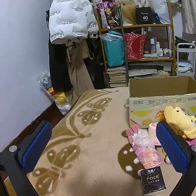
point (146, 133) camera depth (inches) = 11.6
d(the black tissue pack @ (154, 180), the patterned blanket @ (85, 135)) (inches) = 9.9
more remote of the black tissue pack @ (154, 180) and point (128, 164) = point (128, 164)
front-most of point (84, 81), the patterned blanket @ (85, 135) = patterned blanket @ (85, 135)
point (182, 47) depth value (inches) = 33.0
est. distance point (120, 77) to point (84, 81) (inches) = 14.0
